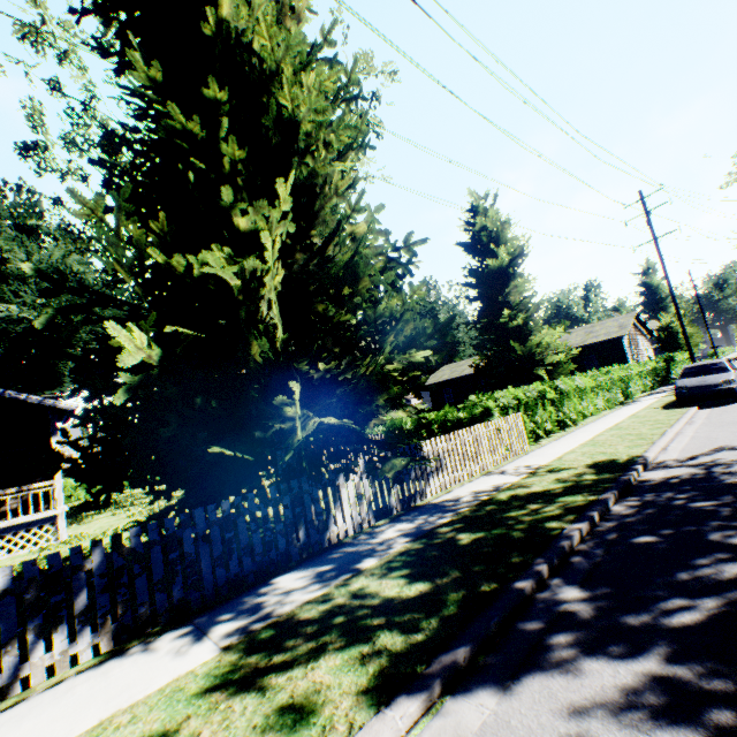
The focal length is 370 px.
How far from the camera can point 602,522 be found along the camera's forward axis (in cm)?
526

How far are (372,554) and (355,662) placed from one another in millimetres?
2393

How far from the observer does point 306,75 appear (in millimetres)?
7094

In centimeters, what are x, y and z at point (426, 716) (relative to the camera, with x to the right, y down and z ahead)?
(40, 242, 256)

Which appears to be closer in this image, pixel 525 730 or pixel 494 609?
pixel 525 730

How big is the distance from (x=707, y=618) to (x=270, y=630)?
3.93 meters

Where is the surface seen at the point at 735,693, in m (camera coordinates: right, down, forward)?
(2.26, 2.00, 2.27)

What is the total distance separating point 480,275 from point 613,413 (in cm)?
1890

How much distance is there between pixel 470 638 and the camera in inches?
122

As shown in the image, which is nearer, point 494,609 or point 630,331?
point 494,609

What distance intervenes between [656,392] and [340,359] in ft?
84.1

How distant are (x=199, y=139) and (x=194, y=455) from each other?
17.5ft

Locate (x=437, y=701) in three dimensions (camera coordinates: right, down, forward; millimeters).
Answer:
(495, 2408, 2662)

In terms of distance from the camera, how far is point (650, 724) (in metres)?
2.18

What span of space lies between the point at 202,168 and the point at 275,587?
20.8ft

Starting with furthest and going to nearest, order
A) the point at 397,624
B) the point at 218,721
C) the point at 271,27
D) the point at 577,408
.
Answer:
the point at 577,408, the point at 271,27, the point at 397,624, the point at 218,721

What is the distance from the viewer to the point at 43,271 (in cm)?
523

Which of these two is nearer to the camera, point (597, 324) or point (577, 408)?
point (577, 408)

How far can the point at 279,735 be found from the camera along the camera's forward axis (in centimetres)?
250

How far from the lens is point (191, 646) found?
3.88m

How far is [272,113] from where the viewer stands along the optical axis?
226 inches

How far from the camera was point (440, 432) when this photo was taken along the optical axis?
38.7 feet

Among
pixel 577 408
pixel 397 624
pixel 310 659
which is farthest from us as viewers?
pixel 577 408
